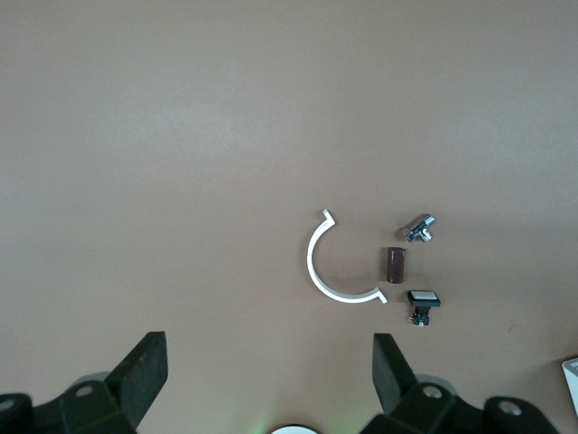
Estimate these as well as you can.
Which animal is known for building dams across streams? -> The beaver.
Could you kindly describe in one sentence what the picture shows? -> The picture shows a plain greyish-beige surface with a white curved piece, a dark brown cylindrical object and two small dark items with metallic or shiny parts lying on it, while black gripper fingers appear at the bottom edge.
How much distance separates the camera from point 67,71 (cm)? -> 63
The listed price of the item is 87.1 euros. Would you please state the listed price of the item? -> The listed price of the item is 87.1 euros.
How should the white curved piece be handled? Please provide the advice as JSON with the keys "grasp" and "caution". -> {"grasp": "Close the fingers across the thin band near the middle of the curve.", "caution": "Use gentle force to avoid bending it, and avoid knocking the nearby items."}
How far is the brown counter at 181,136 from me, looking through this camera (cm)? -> 63
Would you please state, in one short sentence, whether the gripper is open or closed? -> The gripper is open.
